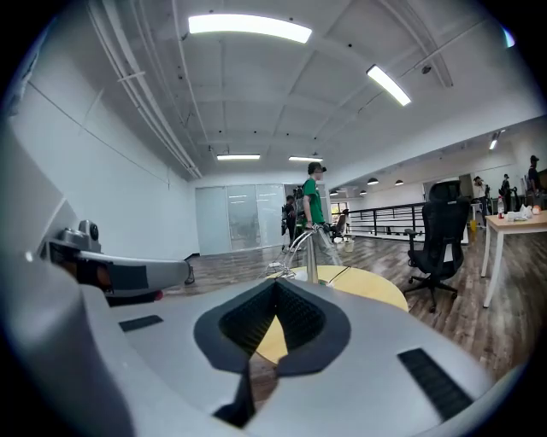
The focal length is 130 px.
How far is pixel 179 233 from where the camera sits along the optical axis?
326.9 centimetres

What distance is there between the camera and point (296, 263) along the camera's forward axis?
2.707 meters

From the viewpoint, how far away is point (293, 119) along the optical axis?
10.565 ft

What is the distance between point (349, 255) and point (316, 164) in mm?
2176

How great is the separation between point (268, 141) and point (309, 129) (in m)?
1.396

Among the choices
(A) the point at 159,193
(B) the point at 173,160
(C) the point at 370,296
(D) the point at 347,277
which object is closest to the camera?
(C) the point at 370,296

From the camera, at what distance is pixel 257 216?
472.0 centimetres

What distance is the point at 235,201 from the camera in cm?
456.5

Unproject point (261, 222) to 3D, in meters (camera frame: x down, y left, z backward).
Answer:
(0.294, 0.480, -4.738)

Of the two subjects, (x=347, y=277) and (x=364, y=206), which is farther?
(x=364, y=206)

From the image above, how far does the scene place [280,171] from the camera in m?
5.042

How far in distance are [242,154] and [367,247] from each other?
14.003 ft

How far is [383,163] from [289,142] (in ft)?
10.001

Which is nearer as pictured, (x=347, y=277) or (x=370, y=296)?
(x=370, y=296)

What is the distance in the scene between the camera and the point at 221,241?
4337 mm

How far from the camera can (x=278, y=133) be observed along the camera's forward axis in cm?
386.0

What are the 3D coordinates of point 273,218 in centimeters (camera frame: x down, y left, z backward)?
(13.9, 0.6, -487.0)
